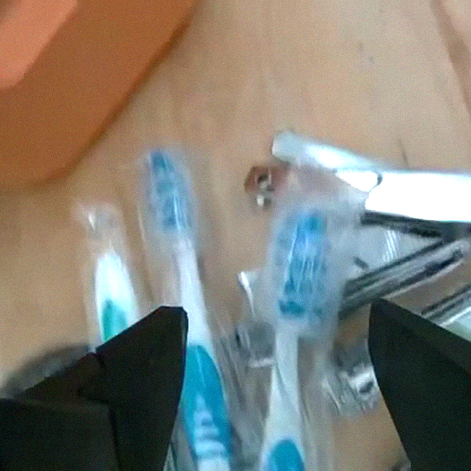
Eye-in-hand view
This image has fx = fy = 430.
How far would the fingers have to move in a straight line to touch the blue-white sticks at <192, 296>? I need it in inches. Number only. 1.6
